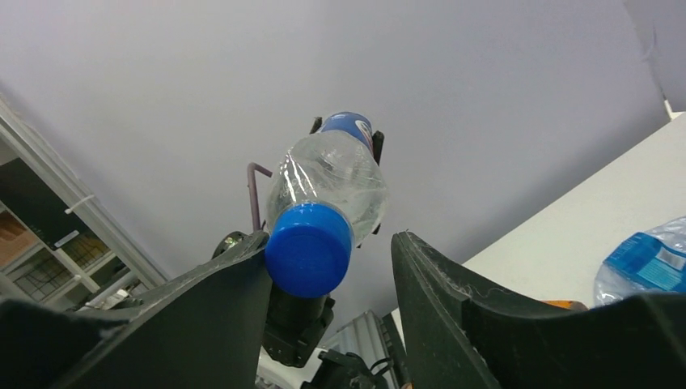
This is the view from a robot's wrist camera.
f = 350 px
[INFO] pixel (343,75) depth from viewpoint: 64.5 cm
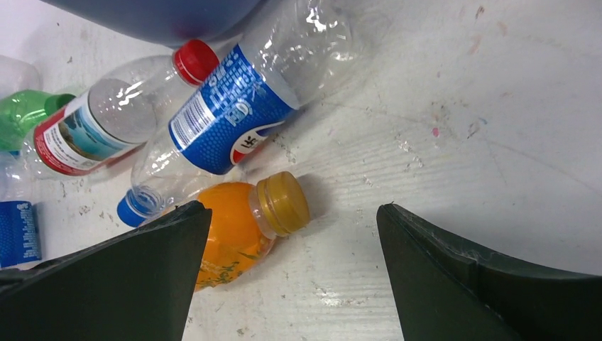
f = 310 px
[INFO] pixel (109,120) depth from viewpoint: 24.8 cm
